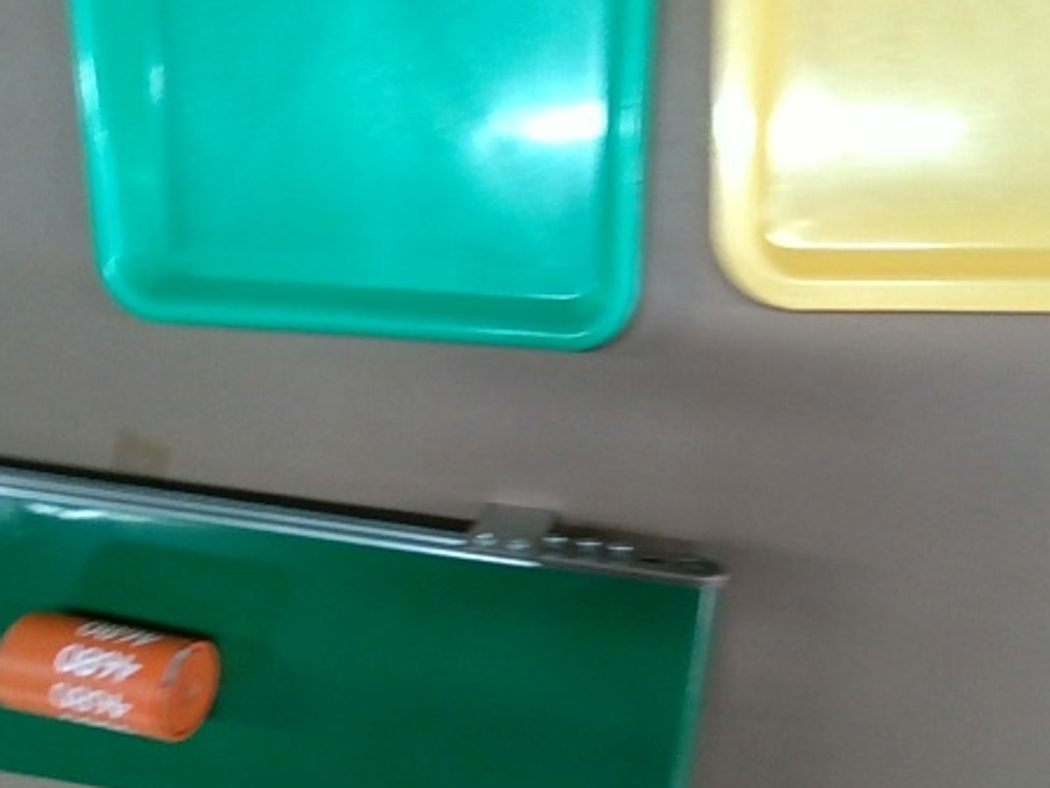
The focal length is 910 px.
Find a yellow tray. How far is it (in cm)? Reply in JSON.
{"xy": [997, 120], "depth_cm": 38.5}
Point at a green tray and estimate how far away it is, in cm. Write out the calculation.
Position in the image: (375, 132)
Opposite edges: (85, 140), (644, 140)
Apparent size = 644 - 85 = 559 px
Real size ≈ 25.1 cm
Depth = focal length * real size / apparent size = 910 * 25.1 / 559 = 40.9 cm
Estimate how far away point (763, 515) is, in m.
0.444
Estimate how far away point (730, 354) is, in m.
0.424
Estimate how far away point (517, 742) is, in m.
0.419
